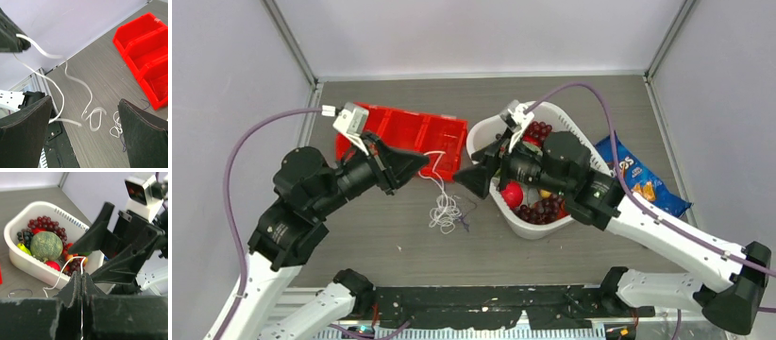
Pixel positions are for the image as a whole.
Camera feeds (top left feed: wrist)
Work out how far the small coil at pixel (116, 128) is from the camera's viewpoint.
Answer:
roughly 435 mm
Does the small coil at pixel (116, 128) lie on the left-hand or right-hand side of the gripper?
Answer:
right
